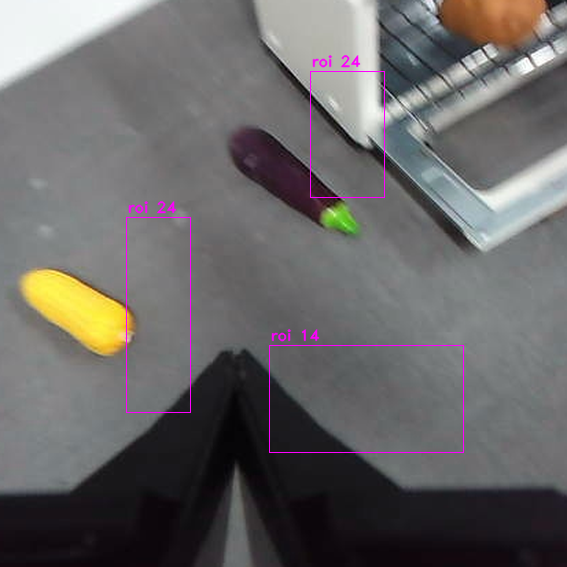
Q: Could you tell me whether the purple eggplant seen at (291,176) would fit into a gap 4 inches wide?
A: Yes
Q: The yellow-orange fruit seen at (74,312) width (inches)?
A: 1.8 inches
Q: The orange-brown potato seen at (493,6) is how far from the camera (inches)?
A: 20.7 inches
